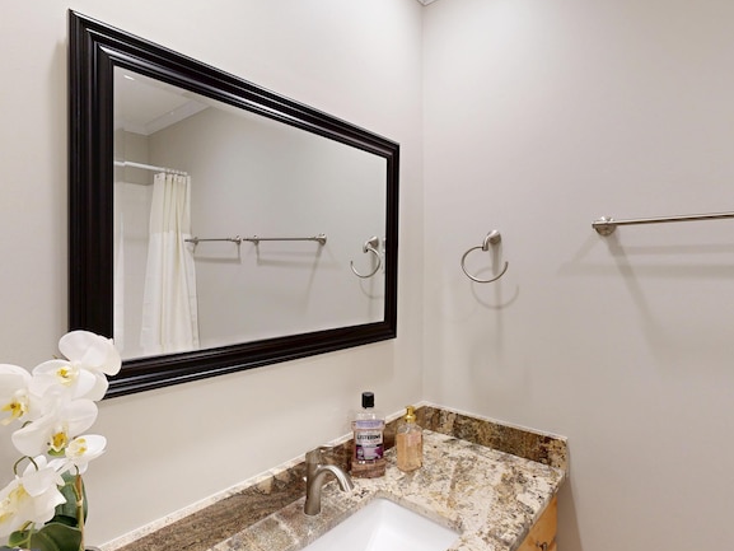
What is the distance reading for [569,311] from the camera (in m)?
1.25

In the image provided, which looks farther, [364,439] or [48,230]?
[364,439]

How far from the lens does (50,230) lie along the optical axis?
684mm

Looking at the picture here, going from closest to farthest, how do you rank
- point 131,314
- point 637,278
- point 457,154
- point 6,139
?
point 6,139 → point 131,314 → point 637,278 → point 457,154

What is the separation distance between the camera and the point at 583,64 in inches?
48.4

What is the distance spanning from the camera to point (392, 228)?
1402 mm

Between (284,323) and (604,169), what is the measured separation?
100 cm

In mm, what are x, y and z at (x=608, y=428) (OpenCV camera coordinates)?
(690, 436, 1192)

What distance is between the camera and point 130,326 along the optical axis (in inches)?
30.1

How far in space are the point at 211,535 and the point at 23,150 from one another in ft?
2.75

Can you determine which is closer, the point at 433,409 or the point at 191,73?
the point at 191,73

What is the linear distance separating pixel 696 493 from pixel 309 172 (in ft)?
4.30

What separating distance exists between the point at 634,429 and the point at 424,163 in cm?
108

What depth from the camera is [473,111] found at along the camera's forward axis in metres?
1.44

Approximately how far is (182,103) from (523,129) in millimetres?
1022

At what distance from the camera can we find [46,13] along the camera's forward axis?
67cm

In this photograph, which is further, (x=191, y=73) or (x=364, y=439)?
(x=364, y=439)

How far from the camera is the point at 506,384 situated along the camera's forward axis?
1375 millimetres

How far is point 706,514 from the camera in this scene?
1.06 m

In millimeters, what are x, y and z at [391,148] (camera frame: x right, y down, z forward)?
(81, -429, 1381)

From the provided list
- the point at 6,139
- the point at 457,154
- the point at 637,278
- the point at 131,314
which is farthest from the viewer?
the point at 457,154

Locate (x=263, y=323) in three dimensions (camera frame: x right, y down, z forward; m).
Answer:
(-0.26, 0.12, 1.01)

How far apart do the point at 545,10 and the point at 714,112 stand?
0.58m
